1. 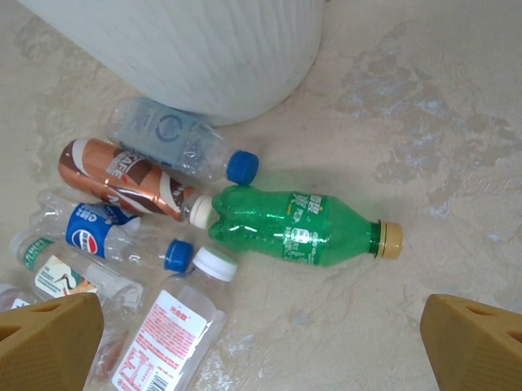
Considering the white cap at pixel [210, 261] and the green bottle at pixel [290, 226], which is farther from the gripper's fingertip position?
The white cap
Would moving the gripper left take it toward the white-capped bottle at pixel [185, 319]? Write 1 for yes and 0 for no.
1
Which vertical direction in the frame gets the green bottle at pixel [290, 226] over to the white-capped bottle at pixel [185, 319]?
Down
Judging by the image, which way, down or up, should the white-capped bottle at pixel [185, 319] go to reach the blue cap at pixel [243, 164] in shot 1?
Up
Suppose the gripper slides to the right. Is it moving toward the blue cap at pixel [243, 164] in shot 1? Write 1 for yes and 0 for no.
0
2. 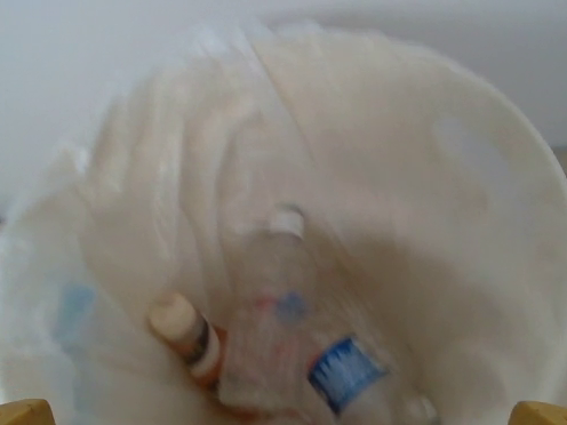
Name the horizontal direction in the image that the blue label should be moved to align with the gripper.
Left
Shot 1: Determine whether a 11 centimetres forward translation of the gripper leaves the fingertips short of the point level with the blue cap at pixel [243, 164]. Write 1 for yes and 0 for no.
1
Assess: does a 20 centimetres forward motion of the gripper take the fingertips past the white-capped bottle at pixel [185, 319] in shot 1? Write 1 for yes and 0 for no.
1
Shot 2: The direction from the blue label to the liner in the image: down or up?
Up
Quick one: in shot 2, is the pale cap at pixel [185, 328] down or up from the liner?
Down
